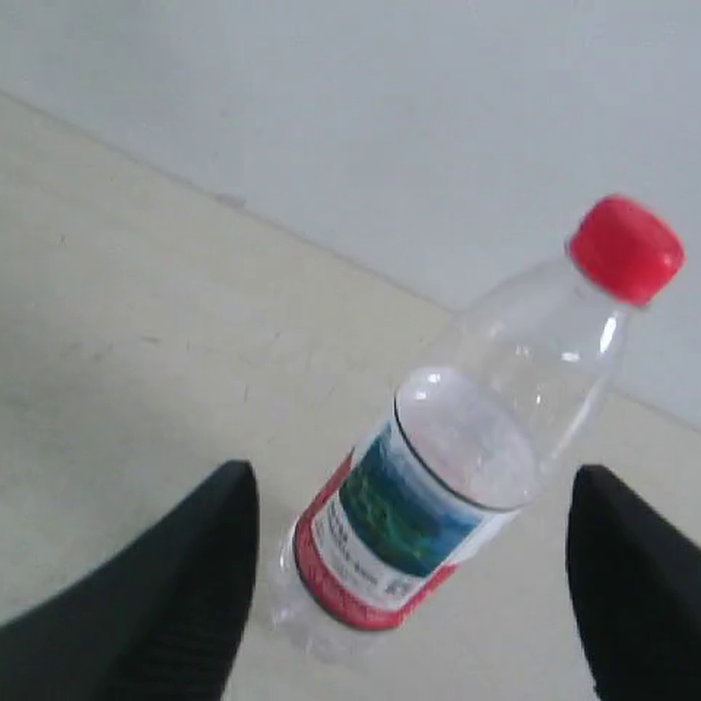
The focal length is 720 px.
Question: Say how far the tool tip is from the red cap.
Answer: approx. 0.098 m

